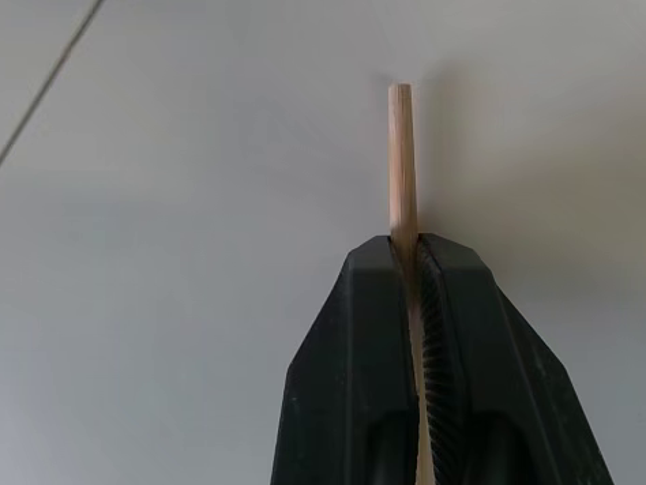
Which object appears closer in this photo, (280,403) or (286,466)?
(286,466)

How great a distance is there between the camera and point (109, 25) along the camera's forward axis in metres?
0.11

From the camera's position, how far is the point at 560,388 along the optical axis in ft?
0.21

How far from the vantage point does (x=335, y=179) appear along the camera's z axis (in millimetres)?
100

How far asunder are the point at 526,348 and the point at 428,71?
0.06m

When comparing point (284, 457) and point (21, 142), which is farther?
point (21, 142)

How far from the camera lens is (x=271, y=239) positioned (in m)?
0.10

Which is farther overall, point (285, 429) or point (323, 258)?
point (323, 258)

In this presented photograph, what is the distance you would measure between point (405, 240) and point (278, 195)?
0.083 feet

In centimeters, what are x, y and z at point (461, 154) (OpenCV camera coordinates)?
(2.5, -1.6, 9.7)

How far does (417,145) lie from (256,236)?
0.04 m

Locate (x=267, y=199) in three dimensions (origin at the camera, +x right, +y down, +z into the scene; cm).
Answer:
(-1.0, -0.8, 10.3)

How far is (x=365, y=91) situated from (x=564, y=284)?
1.99 inches

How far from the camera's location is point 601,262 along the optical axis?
0.09 m

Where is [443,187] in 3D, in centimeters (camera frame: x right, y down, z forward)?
(2.2, -1.0, 9.7)

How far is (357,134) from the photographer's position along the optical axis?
100mm

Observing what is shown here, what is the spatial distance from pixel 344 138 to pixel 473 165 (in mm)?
24

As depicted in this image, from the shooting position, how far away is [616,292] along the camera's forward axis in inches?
3.66

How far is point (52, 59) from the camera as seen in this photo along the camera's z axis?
0.372 feet

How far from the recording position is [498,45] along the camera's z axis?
9.7 cm

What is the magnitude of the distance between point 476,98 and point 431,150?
13 mm
